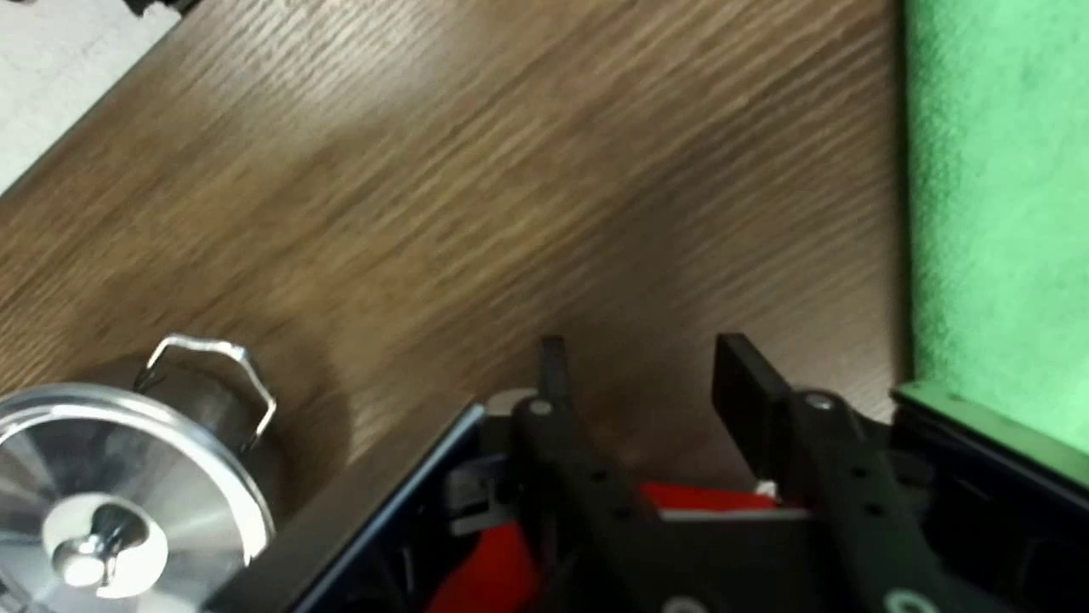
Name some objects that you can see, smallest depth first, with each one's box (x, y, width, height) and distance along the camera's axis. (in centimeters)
green cloth: [906, 0, 183, 452], 15.9 cm
silver metal pot: [0, 334, 281, 279], 18.2 cm

